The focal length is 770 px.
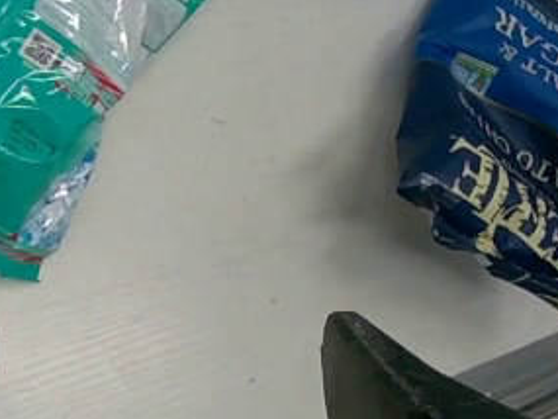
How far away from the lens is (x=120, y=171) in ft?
1.041

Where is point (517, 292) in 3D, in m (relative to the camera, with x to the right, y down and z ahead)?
(0.139, 0.049, 0.471)

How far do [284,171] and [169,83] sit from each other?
72 millimetres

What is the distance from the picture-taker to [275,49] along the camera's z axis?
0.368 m

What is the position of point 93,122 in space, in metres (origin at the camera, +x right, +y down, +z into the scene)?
(-0.070, -0.033, 0.283)

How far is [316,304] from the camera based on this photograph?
379 millimetres

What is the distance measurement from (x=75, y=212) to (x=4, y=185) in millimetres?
45

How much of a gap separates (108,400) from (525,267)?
0.202 meters

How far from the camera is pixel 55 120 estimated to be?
0.270 m

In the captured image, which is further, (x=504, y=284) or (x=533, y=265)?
(x=504, y=284)

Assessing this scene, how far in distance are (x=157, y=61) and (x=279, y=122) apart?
6.8 centimetres

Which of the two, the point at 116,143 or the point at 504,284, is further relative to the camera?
the point at 504,284

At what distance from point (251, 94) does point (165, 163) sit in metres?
0.057

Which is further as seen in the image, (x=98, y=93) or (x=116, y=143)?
(x=116, y=143)

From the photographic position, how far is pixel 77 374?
0.303 meters

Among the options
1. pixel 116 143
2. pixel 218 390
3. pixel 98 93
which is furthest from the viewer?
pixel 218 390

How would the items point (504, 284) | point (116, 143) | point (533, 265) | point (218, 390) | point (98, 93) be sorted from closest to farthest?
point (98, 93) → point (116, 143) → point (218, 390) → point (533, 265) → point (504, 284)

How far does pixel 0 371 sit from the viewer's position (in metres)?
0.284

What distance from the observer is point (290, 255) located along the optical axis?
37.0 centimetres

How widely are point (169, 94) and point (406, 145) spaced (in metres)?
0.112

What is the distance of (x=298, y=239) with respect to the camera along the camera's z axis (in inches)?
14.69

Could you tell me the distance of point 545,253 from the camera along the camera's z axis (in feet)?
1.226

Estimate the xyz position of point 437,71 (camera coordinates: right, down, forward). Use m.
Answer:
(0.075, -0.066, 0.386)
